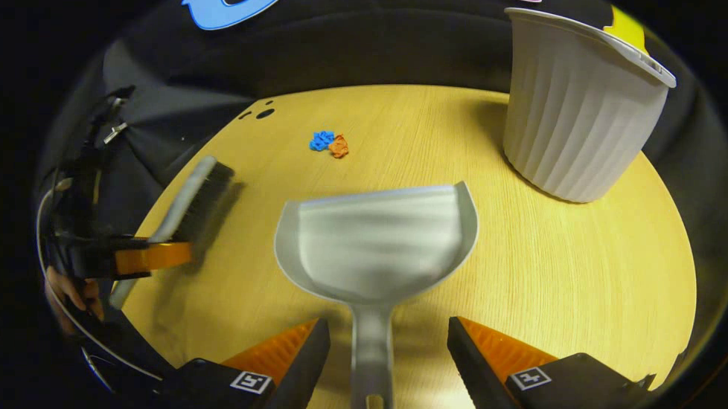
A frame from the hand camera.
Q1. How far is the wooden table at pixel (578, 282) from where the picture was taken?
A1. 15.6 centimeters

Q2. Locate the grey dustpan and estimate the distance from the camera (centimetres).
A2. (377, 242), 23.2 centimeters

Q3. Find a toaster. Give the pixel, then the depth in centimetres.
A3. Not in frame

